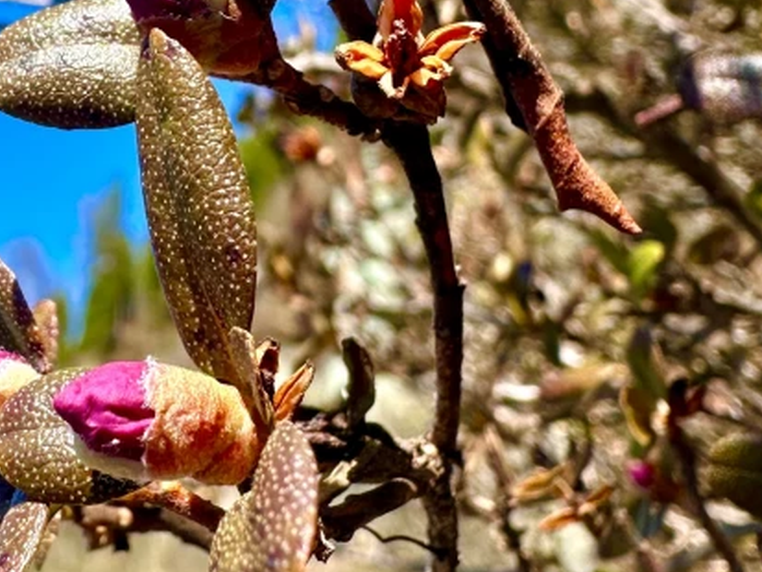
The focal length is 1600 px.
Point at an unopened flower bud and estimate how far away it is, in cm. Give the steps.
Position in the image: (159, 423)
Endpoints: (54, 399), (259, 445)
Size in pixels = sqrt((259 - 54)**2 + (445 - 399)**2) = 210 px
Actual size ~ 1.3 cm
Depth = focal length * actual size / size in pixels = 1600 * 1.3 / 210 = 9.9 cm
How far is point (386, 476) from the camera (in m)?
0.115
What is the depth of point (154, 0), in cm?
10.7
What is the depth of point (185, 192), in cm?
10.5
